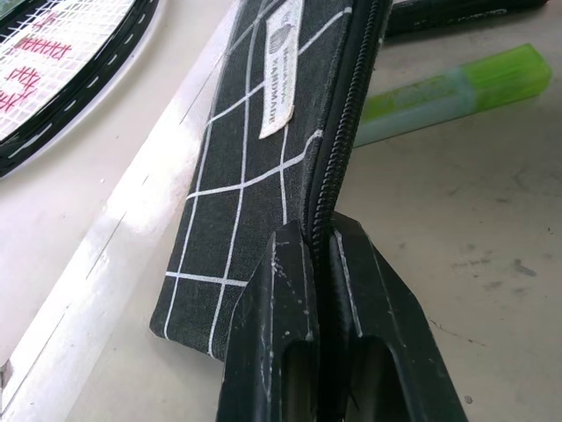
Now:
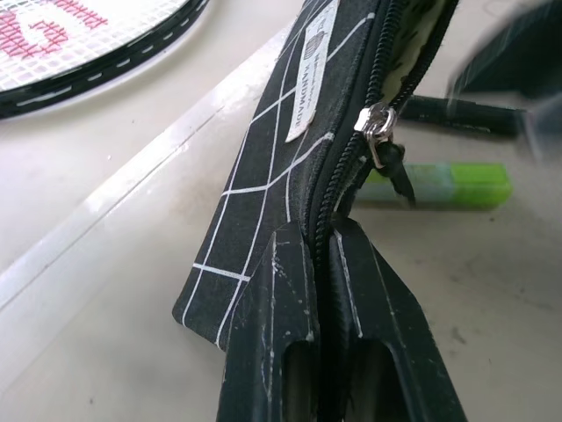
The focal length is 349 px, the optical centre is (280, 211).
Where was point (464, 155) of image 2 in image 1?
[480, 50]
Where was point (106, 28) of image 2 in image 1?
[71, 54]
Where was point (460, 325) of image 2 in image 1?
[523, 254]
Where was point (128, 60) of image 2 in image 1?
[97, 77]
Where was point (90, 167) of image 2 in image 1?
[87, 196]
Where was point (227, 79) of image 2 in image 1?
[199, 61]
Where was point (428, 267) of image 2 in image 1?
[466, 195]
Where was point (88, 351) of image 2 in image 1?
[121, 383]
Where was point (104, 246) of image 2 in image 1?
[115, 272]
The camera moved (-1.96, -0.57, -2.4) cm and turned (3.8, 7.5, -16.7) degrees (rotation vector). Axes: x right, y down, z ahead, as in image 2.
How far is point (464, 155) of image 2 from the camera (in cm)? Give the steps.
Same point in image 1: (480, 50)
Lens distortion: small
Without the rotation = (480, 50) rotated by (-3.8, -7.5, 16.7) degrees = (451, 138)
Parallax in y = 138 - 155 = -17 px
Pixels from centre = 138 - 211 = -73 px
Depth = (focal length * move down - pixels from centre * move ahead) / parallax = (349 * (-0.57) - (-73) * (-2.4)) / (-17) = (-198.93 - 175.2) / (-17) = -374.13 / (-17) = 22.0 cm
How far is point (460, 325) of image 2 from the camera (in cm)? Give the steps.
Same point in image 1: (523, 254)
Lens distortion: small
Without the rotation = (523, 254) rotated by (-3.8, -7.5, 16.7) degrees = (440, 331)
Parallax in x = 440 - 460 = -20 px
Pixels from centre = 440 - 280 = 160 px
Depth = (focal length * move right - pixels from centre * move ahead) / parallax = (349 * (-1.96) - 160 * (-2.4)) / (-20) = (-684.04 - (-384)) / (-20) = -300.04 / (-20) = 15.0 cm
